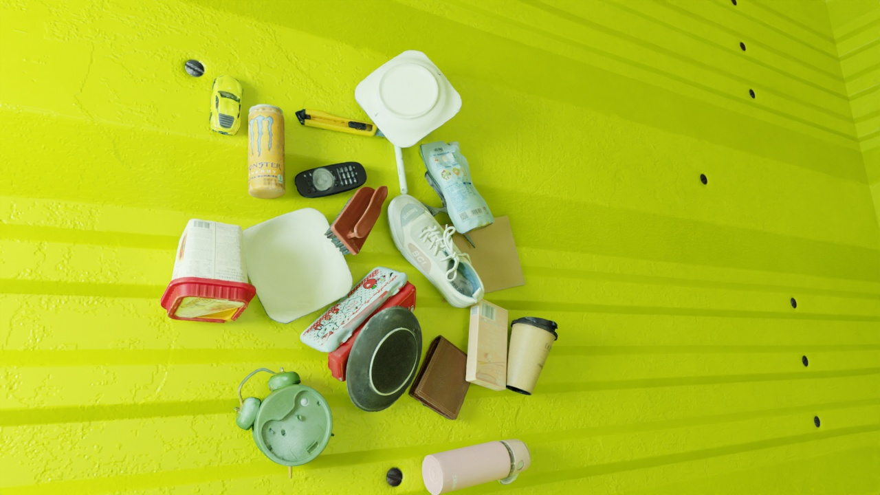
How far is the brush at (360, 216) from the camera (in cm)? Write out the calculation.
Edge pixels: (382, 185), (343, 254)
Physical size parallel to the image plane ≈ 13.3 cm
Size in the image = √((382 - 343)² + (254 - 185)²) = 79 px
Focal length ≈ 630 px
Depth = focal length · physical size / size in the image = 630 · 13.3 / 79 = 106.1 cm
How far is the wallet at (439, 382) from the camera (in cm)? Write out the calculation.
Edge pixels: (458, 348), (431, 409)
Physical size parallel to the image plane ≈ 12.0 cm
Size in the image = √((458 - 431)² + (409 - 348)²) = 67 px
Depth = focal length · physical size / size in the image = 630 · 12.0 / 67 = 112.8 cm
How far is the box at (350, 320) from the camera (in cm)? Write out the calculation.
Edge pixels: (328, 366), (411, 283)
Physical size parallel to the image plane ≈ 19.6 cm
Size in the image = √((411 - 328)² + (366 - 283)²) = 117 px
Depth = focal length · physical size / size in the image = 630 · 19.6 / 117 = 105.5 cm
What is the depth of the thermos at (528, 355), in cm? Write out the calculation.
Edge pixels: (536, 317), (525, 394)
Physical size parallel to the image plane ≈ 14.9 cm
Size in the image = √((536 - 525)² + (394 - 317)²) = 78 px
Depth = focal length · physical size / size in the image = 630 · 14.9 / 78 = 120.3 cm
